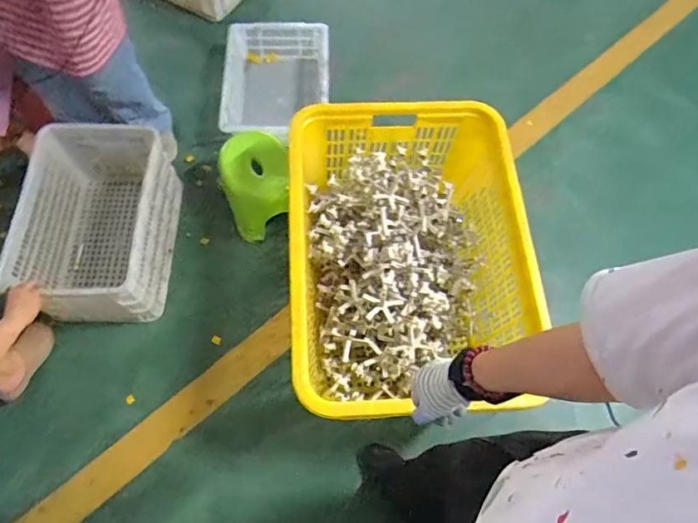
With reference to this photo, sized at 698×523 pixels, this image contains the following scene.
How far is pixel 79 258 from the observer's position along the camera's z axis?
1453mm

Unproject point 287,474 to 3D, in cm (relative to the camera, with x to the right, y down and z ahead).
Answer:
(-16.0, 55.7, 125.0)

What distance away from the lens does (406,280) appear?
4.121 ft

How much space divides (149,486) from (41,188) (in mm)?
896

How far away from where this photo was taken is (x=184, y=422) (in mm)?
1346

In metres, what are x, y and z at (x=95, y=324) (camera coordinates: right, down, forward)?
(-0.743, 0.183, 1.383)

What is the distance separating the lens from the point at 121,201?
1546mm

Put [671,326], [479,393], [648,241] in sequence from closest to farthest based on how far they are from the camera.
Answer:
[671,326]
[479,393]
[648,241]

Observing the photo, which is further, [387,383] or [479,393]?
[387,383]

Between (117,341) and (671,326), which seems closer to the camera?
(671,326)

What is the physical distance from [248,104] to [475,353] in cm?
137.2

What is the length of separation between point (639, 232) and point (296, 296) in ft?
4.338

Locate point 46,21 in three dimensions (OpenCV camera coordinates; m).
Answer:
(-0.707, -0.561, 1.103)

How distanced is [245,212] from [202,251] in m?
0.220

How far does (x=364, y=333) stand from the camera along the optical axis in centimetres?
128.5

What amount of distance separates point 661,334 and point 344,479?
42.37 inches

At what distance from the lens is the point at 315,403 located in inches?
39.60

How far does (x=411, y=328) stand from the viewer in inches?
49.21

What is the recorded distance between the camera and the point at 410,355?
1.248 m

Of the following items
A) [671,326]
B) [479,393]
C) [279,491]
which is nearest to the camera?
[671,326]

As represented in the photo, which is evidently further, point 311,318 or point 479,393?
point 311,318

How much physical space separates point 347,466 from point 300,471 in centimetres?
12.5

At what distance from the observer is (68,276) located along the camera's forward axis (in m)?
1.419
